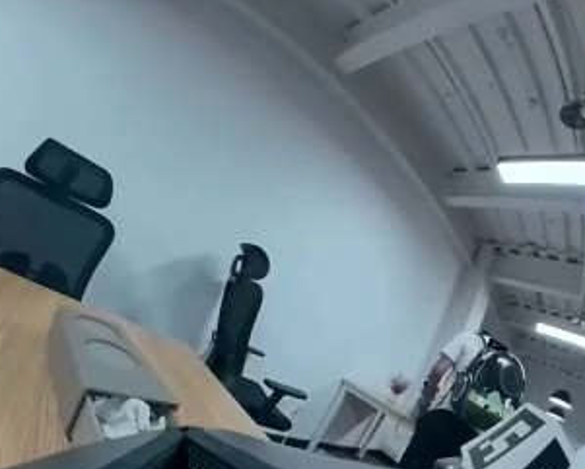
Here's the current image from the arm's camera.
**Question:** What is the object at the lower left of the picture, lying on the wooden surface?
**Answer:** It is a grey box with white crumpled material showing at its open end.

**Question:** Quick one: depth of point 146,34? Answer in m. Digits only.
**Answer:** 1.42

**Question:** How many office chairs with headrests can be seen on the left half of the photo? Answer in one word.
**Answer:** Two

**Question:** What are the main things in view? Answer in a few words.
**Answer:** Office chairs, wooden table, tissue box, white desk, plant, person, ceiling lights

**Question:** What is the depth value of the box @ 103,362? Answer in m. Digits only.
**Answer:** 0.26

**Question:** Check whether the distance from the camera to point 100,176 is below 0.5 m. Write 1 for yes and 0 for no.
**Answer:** 0

